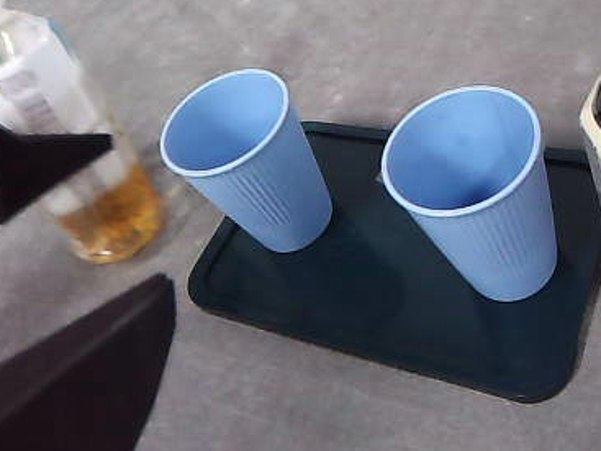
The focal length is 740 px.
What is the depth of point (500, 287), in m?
0.41
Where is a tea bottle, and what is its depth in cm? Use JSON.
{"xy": [115, 215], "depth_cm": 51.1}
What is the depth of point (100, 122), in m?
0.47
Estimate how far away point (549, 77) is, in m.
0.53
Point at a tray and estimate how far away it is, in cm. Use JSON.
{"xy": [364, 286], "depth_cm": 45.7}
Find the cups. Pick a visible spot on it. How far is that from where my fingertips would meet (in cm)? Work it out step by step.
Where the fingertips would meet: pixel (413, 294), depth ≈ 12.3 cm
Cups: pixel (249, 156), depth ≈ 41.4 cm
Forward = object depth - fingertip depth = 41.4 - 12.3 = 29.1 cm
Right of the fingertips ≈ -9.0 cm
Down from the fingertips ≈ -0.8 cm
Distance = √(forward² + right² + down²) = √(29.1² + (-9.0)² + (-0.8)²) = 30.5 cm
